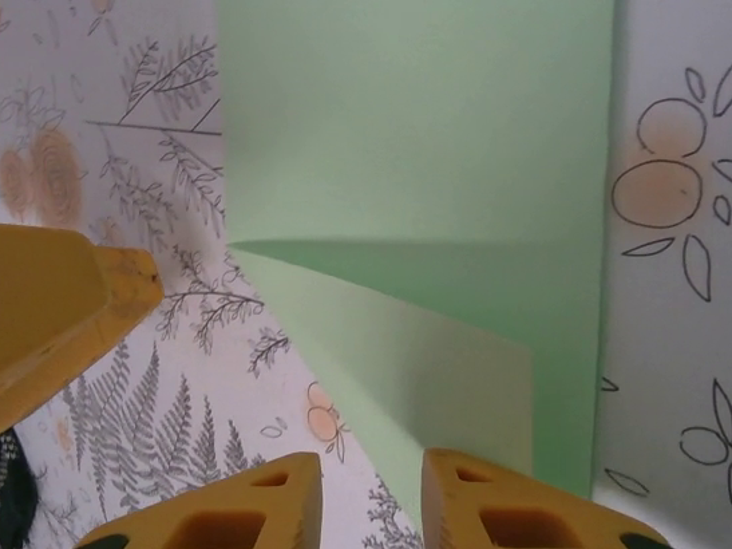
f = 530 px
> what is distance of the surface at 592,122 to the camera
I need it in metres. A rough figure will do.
Roughly 0.09 metres from the viewpoint.
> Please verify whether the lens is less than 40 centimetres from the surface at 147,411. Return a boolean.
true
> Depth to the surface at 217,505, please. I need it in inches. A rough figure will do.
Depth: 3 inches.
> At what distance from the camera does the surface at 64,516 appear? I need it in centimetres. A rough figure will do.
The surface at 64,516 sits about 27 centimetres away.
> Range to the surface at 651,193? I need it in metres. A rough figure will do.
Looks like 0.08 metres.
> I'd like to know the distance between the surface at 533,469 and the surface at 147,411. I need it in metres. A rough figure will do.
The distance is about 0.15 metres.
